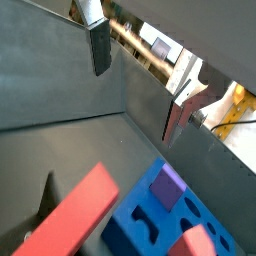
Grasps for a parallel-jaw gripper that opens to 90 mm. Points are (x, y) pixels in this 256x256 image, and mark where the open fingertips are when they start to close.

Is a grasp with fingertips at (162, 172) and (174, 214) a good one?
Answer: Yes

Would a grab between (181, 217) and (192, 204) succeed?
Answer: No

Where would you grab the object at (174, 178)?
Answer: [[152, 175], [177, 207]]

